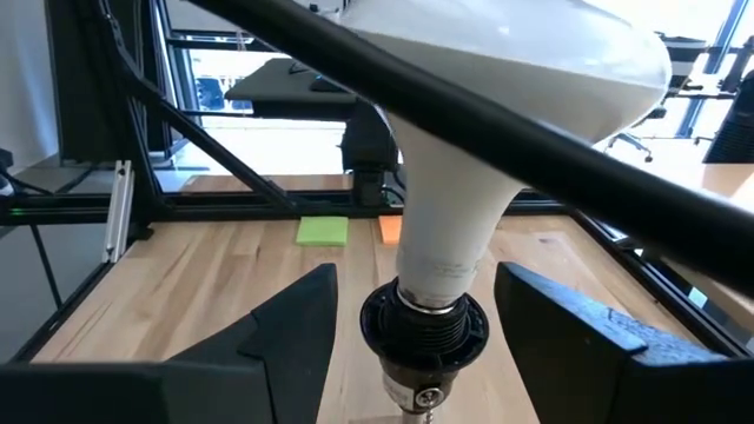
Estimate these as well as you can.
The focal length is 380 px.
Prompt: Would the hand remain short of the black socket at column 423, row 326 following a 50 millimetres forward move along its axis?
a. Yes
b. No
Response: b.

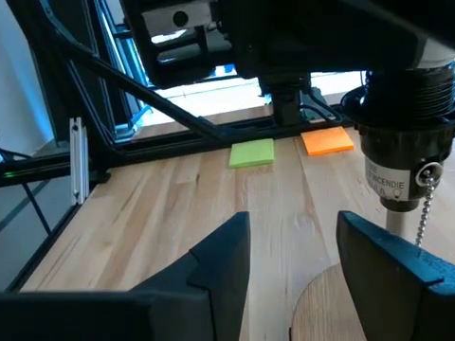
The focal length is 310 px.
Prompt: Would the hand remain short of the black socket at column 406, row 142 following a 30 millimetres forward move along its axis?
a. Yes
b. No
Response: a.

